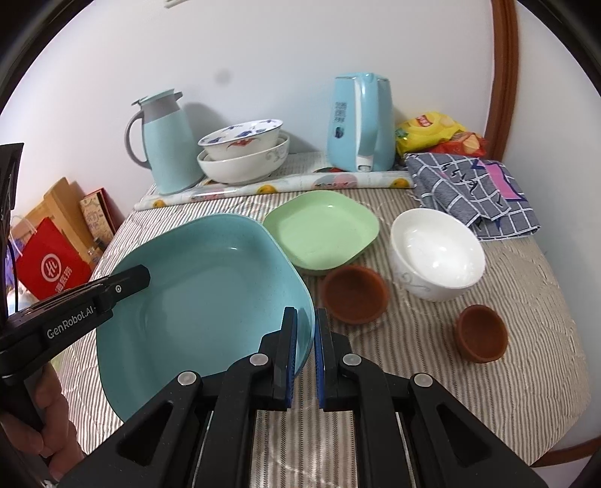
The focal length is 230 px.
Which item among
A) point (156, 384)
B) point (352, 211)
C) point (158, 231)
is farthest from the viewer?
point (158, 231)

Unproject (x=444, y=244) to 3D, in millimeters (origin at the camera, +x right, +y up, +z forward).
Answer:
(181, 15, 263)

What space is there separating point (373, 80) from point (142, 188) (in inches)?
27.95

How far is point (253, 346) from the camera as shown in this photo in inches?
5.22

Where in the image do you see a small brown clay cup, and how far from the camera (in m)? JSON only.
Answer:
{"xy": [355, 295], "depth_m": 0.249}

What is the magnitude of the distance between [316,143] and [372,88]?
265 millimetres

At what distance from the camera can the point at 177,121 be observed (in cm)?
37.8

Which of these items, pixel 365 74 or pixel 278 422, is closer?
pixel 278 422

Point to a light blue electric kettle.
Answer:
(359, 124)

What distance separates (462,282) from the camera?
22.6cm

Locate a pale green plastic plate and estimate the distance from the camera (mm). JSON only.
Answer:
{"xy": [323, 231], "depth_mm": 338}

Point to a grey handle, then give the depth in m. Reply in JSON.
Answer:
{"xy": [127, 139], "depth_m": 0.332}

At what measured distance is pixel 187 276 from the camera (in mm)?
160

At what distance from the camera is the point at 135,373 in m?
0.108

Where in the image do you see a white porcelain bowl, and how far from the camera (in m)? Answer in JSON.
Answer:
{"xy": [438, 255], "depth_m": 0.266}

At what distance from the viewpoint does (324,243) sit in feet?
1.059

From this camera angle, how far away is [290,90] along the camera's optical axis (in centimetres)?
43.4

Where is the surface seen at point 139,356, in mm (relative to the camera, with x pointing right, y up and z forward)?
(-117, -71, 120)

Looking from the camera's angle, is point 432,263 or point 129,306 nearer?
point 129,306

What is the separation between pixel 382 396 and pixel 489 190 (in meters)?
0.452

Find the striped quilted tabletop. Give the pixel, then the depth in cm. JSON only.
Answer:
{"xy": [446, 368], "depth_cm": 18.9}

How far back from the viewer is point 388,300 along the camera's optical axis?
10.03 inches

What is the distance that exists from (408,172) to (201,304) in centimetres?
39.8
